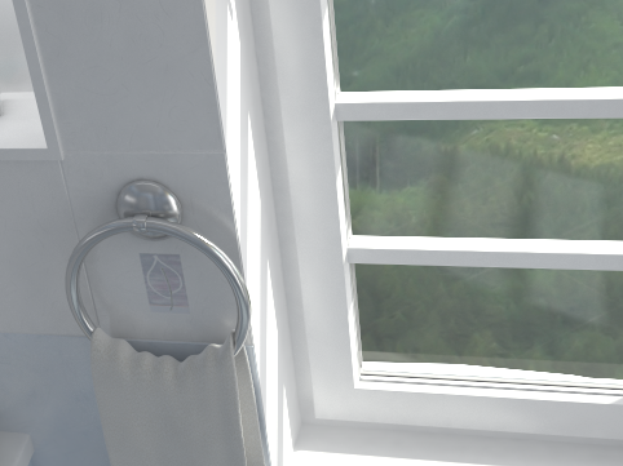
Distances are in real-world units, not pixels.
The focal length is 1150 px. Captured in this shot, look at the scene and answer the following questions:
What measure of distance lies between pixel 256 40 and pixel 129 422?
2.06 ft

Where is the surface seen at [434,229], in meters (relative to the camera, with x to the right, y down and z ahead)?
(0.19, -0.01, 1.82)

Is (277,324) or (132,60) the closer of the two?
(132,60)

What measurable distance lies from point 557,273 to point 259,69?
0.56m

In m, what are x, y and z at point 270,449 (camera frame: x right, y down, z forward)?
(-0.07, 0.36, 1.87)

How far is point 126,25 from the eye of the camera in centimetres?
151

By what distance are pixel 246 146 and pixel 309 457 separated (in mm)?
626

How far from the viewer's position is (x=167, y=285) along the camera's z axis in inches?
67.9

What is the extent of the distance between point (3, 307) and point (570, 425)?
3.15 ft

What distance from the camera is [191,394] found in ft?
5.70

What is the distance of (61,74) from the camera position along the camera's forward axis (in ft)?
5.15

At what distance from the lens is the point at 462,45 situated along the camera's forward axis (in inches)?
65.3

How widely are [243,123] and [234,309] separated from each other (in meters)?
0.28

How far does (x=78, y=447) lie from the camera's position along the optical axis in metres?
1.95

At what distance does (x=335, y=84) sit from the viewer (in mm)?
1725

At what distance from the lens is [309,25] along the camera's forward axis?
1667 millimetres

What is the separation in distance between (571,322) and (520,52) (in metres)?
0.47

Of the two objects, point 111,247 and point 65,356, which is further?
point 65,356

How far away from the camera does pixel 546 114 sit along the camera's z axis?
168cm

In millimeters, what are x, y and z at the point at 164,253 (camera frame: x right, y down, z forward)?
(-218, 31, 1694)

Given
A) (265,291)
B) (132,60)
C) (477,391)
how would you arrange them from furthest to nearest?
(477,391) > (265,291) > (132,60)

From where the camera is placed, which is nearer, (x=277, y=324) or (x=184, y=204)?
(x=184, y=204)

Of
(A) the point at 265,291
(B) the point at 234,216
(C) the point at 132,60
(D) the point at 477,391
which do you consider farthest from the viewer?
(D) the point at 477,391
